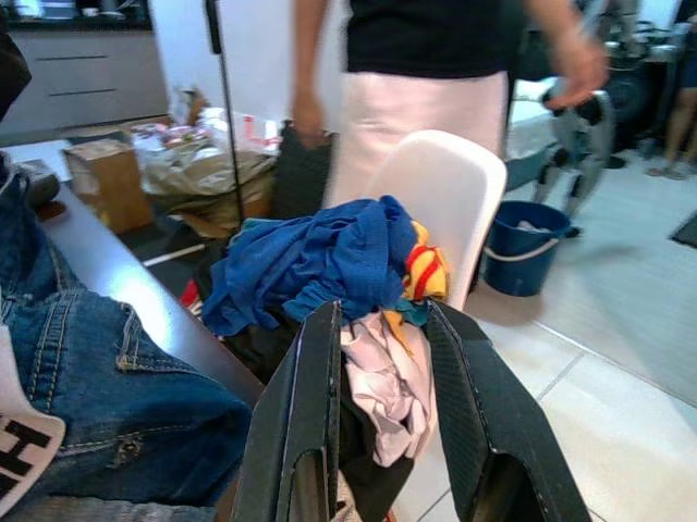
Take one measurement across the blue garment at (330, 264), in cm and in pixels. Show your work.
Actual span ≈ 23.6 cm
Edge pixels: (214, 289), (412, 248)
Span in the image = √((412 − 214)² + (289 − 248)²) = 202 px
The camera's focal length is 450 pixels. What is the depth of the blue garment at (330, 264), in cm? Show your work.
Depth = focal length × actual span / span in the image = 450 × 23.6 / 202 = 52.6 cm
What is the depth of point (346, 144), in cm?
95.4
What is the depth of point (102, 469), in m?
0.196
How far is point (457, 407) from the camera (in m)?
0.081
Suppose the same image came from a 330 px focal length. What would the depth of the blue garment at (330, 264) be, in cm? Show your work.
Depth = focal length × actual span / span in the image = 330 × 23.6 / 202 = 38.6 cm
